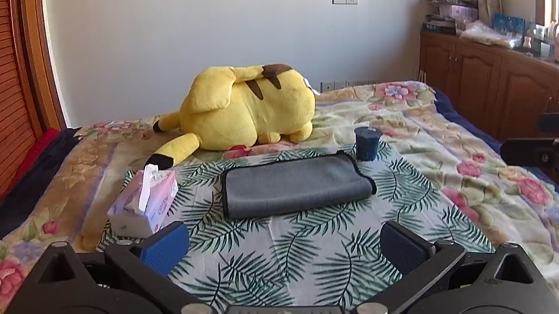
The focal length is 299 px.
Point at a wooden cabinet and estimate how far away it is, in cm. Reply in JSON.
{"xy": [503, 86], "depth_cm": 121.2}
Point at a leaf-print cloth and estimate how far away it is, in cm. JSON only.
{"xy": [284, 258], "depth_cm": 44.5}
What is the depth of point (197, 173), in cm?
67.8
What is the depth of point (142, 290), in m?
0.067
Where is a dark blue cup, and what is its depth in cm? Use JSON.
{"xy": [367, 143], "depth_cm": 68.3}
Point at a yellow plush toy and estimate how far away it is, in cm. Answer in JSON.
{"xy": [243, 110], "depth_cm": 80.1}
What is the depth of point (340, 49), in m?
1.822
